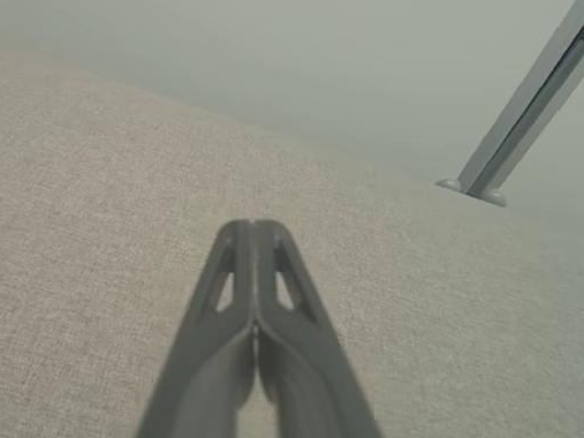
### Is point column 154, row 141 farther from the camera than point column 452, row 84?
No.

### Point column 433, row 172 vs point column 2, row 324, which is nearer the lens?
Point column 2, row 324.

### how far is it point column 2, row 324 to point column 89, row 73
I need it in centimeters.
Approx. 28.1 centimeters.

